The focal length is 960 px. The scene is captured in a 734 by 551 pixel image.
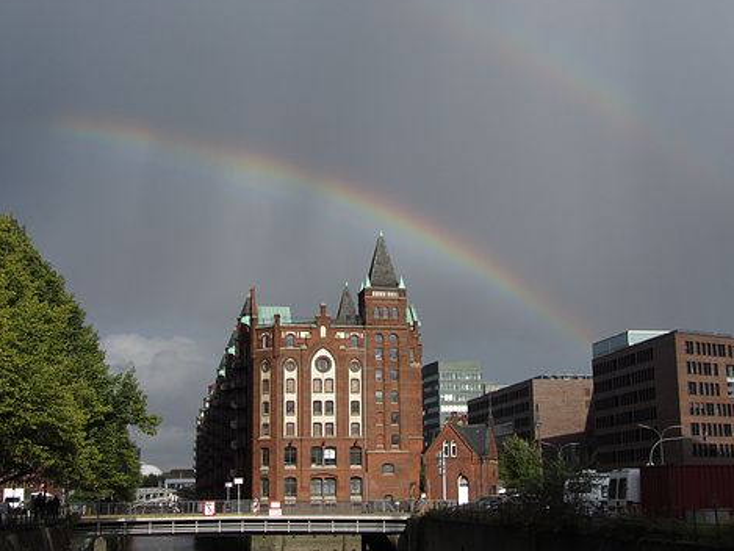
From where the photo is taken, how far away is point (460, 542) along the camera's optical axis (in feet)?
196

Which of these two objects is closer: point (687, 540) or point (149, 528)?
point (687, 540)

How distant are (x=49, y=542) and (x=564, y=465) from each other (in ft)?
98.6

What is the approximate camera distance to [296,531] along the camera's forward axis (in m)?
73.7

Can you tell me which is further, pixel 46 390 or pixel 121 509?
pixel 121 509

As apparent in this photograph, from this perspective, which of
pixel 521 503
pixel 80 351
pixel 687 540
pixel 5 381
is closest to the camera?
pixel 687 540

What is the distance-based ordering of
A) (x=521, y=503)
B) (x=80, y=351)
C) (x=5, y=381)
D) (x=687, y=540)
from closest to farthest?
1. (x=687, y=540)
2. (x=5, y=381)
3. (x=521, y=503)
4. (x=80, y=351)

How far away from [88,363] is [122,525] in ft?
50.4

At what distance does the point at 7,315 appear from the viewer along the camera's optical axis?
1863 inches

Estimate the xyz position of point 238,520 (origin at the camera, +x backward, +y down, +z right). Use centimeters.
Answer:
(-7516, 1911, -1002)

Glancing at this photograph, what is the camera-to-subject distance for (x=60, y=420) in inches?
1858

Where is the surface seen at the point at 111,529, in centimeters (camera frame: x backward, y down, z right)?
(-7519, 1983, -1990)

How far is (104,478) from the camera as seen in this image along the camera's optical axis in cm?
7403

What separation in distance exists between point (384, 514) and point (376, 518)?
1986 mm

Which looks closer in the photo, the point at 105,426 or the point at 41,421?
the point at 41,421

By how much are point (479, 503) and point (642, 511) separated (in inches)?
1156

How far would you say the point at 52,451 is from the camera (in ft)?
167

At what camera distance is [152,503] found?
264ft

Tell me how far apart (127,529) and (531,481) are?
37869 millimetres

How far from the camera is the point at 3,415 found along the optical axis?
43.5 m

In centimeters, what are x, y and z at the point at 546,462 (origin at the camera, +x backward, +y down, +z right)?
(-4948, 964, 929)

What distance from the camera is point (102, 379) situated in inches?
2668

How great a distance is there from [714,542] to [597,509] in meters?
12.4
